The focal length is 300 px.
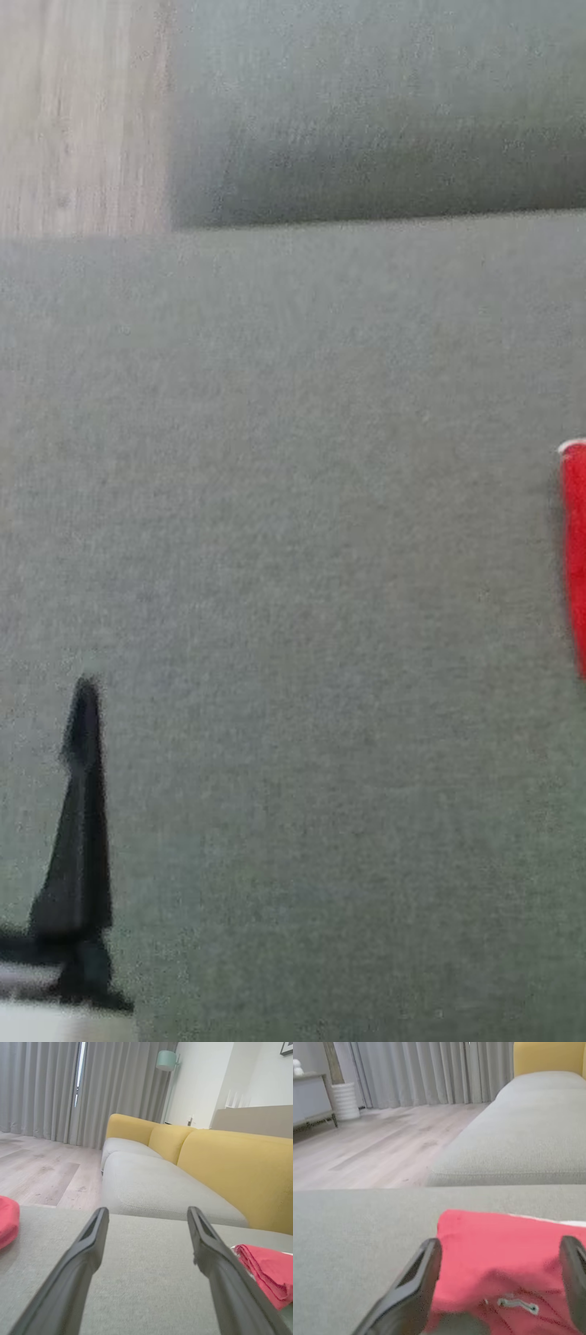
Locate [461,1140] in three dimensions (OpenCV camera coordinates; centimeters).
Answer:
(5.8, -12.4, 79.4)

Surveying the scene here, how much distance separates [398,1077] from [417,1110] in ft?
2.046

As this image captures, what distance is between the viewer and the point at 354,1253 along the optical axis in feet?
1.035

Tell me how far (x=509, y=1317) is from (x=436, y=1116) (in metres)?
3.137

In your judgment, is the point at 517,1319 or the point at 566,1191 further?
the point at 566,1191

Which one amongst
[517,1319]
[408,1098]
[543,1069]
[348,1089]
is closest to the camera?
[517,1319]

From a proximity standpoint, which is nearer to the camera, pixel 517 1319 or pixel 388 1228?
pixel 517 1319

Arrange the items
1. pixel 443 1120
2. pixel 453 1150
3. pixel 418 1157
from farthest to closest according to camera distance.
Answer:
pixel 443 1120, pixel 418 1157, pixel 453 1150

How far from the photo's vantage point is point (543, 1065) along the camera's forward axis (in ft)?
8.381

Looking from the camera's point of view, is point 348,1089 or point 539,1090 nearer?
point 539,1090

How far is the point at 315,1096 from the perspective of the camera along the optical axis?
2.936 metres

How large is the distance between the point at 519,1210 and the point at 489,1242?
0.160m

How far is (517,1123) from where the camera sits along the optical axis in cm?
82.3

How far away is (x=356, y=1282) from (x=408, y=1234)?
7.7 centimetres

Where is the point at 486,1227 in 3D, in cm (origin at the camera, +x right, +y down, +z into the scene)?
(3.6, 3.0, 22.3)

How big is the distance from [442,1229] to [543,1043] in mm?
2715

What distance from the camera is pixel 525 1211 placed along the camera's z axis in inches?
13.47

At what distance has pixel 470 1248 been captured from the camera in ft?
0.648

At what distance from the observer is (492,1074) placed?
11.632ft

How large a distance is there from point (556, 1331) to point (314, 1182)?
70.57 inches

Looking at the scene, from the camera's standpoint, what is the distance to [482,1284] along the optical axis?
156 mm

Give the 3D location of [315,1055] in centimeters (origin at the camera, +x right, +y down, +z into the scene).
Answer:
(-124.1, -134.8, 344.7)

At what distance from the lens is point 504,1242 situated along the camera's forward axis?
18.7 cm
